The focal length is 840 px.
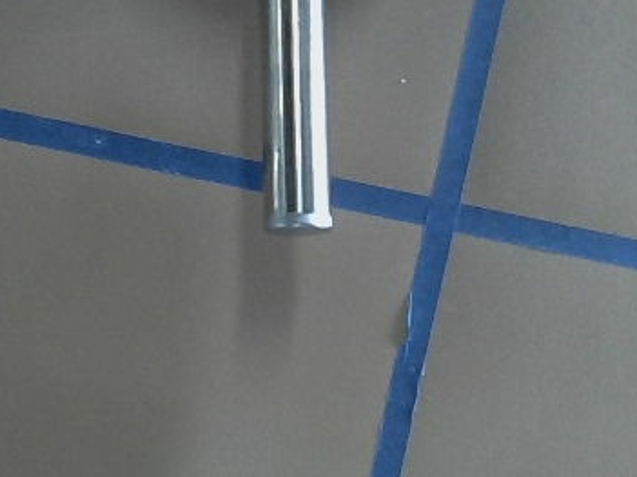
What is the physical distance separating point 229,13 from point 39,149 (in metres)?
0.079

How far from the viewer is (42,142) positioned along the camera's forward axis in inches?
10.84

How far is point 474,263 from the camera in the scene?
0.947 ft

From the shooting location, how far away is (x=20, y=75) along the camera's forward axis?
27.5cm

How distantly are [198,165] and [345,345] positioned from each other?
0.078m

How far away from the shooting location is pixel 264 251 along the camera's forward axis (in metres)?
0.282

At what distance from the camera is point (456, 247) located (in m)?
0.288

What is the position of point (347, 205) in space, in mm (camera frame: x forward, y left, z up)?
(285, -10, 11)

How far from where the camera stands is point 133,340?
0.913ft

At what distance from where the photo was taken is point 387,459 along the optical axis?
0.286 m

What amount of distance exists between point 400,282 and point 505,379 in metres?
0.049

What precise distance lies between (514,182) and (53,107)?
15.7 centimetres

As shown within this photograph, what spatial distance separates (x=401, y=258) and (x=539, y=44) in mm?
85

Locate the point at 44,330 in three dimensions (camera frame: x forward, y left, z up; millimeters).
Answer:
(276, 92, -31)

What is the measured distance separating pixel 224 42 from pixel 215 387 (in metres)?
0.116

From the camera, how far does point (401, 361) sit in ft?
0.940

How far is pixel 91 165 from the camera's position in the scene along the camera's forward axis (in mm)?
277

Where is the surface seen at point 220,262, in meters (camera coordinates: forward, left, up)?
(0.281, 0.033, -0.008)
